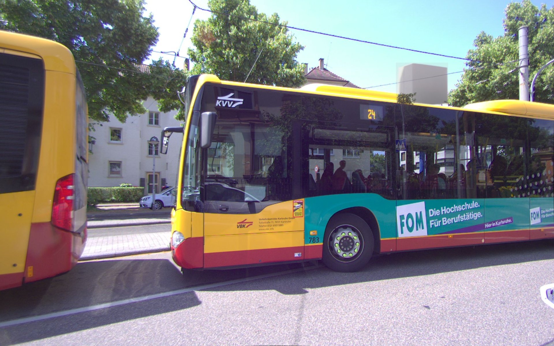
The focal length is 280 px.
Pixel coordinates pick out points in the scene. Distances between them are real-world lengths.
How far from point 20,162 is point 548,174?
9.20 meters

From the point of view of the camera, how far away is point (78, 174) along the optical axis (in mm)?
3952

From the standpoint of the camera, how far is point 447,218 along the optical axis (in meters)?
5.21

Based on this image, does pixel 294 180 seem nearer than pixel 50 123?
No

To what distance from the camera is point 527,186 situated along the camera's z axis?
6057 millimetres

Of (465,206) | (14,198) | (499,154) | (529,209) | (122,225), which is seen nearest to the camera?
(14,198)

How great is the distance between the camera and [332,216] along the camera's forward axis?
4.49 meters

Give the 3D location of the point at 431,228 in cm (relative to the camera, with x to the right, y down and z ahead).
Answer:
(274, 92, 510)

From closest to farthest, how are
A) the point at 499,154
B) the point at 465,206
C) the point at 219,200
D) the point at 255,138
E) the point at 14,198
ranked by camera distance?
the point at 14,198 → the point at 255,138 → the point at 219,200 → the point at 465,206 → the point at 499,154

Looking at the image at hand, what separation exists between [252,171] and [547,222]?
6539 millimetres

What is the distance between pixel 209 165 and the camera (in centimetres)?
385

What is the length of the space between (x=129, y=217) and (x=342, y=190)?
1090cm

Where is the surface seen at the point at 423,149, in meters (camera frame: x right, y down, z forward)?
(4.18, -0.71, 8.22)

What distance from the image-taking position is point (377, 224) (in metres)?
4.69

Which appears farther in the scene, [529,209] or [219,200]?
[529,209]

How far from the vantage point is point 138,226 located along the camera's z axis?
9625mm

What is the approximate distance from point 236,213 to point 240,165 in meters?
0.85

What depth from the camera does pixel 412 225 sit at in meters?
4.94

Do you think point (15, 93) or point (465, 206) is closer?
point (15, 93)

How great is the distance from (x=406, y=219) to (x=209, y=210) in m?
3.34

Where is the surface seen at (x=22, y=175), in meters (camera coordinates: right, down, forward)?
(-2.73, 0.01, 3.03)

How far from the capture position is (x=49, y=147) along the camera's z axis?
3172 mm

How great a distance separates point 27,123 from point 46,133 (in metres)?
0.20
